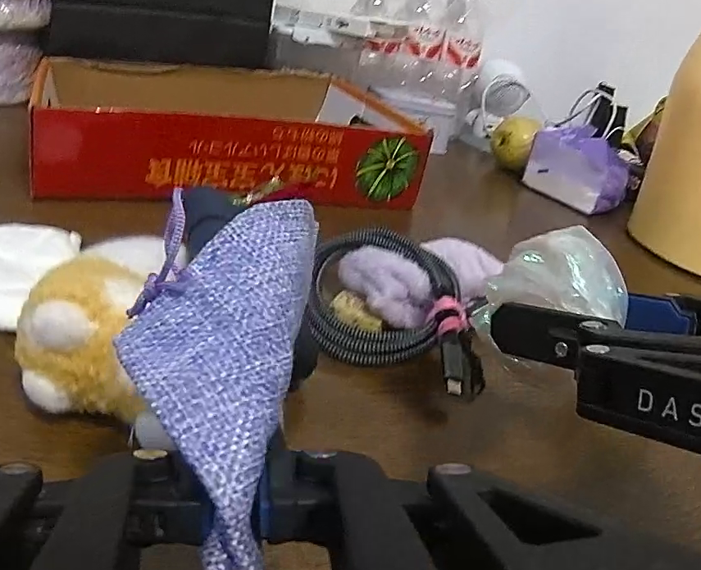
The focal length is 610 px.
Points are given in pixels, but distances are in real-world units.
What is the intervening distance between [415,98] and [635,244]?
31.6 centimetres

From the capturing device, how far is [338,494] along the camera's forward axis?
90mm

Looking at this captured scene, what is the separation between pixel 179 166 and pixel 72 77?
241mm

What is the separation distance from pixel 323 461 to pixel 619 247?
22.79 inches

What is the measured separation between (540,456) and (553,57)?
2.555ft

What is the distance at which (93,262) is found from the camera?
23.3 centimetres

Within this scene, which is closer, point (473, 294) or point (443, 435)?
point (443, 435)

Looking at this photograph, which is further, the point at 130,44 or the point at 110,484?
the point at 130,44

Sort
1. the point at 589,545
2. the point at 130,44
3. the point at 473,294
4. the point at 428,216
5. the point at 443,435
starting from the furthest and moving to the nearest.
the point at 130,44, the point at 428,216, the point at 473,294, the point at 443,435, the point at 589,545

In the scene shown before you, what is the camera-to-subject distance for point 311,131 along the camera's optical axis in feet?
1.521

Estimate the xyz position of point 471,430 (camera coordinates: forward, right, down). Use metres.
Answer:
(0.289, 0.061, 0.070)

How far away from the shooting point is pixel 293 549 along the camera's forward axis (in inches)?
8.01

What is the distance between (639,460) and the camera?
29.1 centimetres

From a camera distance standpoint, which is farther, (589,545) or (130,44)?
(130,44)

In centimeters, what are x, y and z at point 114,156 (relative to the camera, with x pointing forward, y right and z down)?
(41.0, -16.8, -9.4)

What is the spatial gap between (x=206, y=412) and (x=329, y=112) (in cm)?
61.1

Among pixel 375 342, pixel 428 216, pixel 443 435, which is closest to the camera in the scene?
pixel 443 435

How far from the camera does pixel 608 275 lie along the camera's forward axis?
23.1 cm

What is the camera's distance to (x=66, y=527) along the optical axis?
7.0 centimetres

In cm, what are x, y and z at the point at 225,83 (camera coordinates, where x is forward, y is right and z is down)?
(63.5, -13.3, -22.2)

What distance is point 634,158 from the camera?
2.803ft

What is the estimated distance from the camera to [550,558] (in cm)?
6.9
